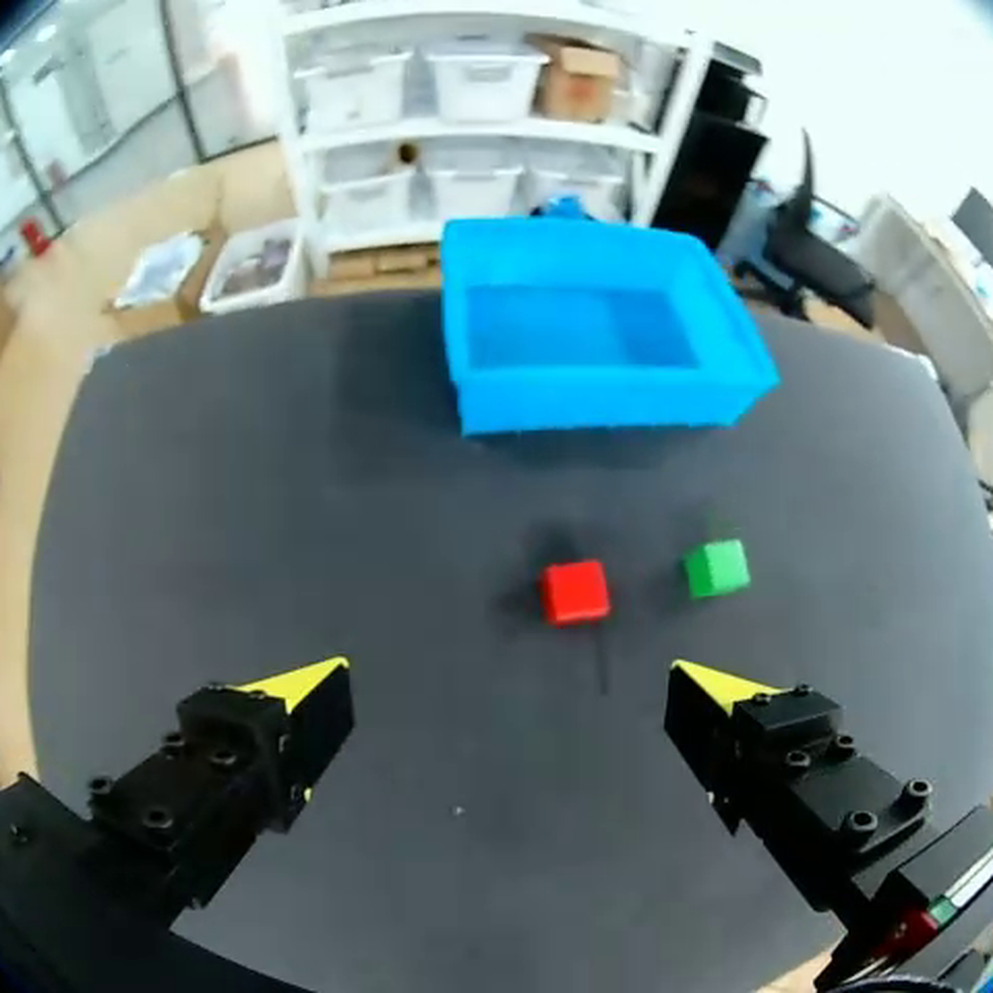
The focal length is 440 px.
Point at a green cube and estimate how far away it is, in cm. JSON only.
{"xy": [716, 567], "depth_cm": 25.2}
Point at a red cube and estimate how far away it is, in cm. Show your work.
Position in the image: (576, 592)
Edges: (542, 596), (608, 589)
Apparent size = sqrt((608 - 542)**2 + (596 - 589)**2) = 66 px
Real size ~ 3.8 cm
Distance = focal length * real size / apparent size = 440 * 3.8 / 66 = 25.3 cm
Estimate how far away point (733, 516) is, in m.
0.30
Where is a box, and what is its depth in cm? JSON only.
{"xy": [592, 327], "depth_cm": 34.6}
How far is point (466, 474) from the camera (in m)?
0.29
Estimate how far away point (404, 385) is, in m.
0.31
